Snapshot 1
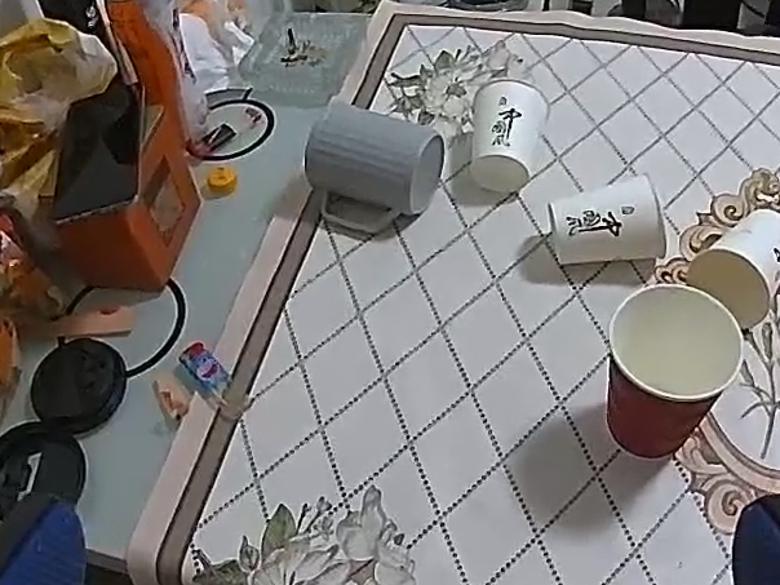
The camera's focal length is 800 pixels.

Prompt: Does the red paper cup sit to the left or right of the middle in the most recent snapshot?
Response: Right.

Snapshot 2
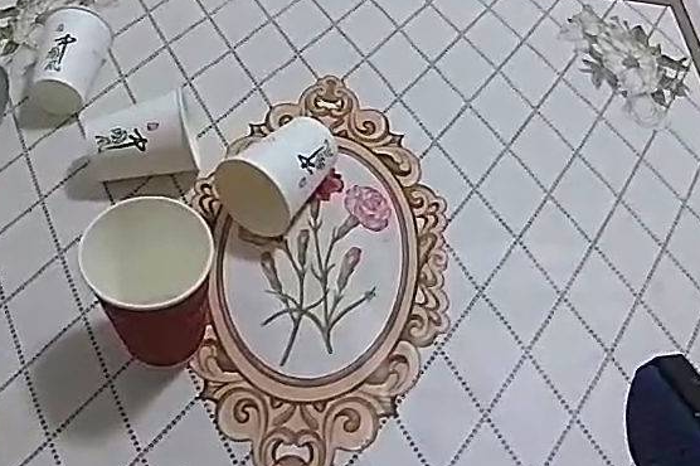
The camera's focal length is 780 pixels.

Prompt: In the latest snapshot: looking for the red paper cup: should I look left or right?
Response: Left.

